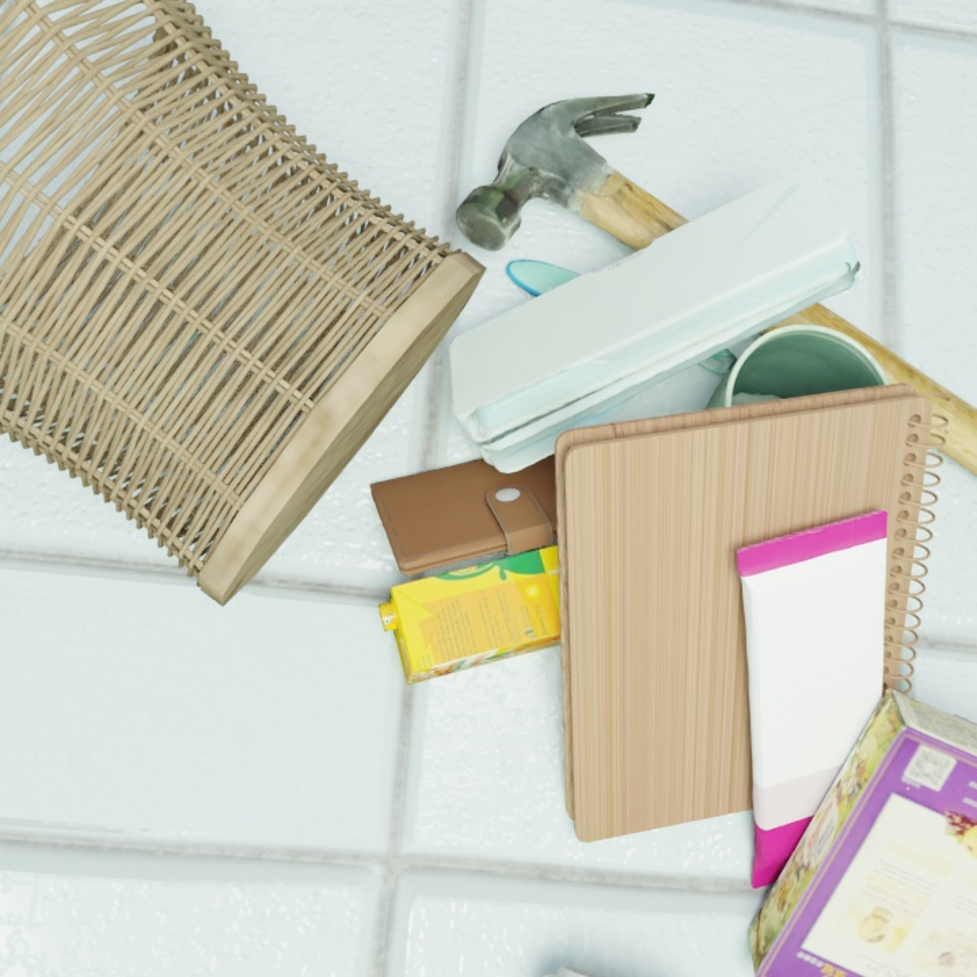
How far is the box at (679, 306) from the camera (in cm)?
58.7
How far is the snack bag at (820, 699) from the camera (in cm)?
56.4
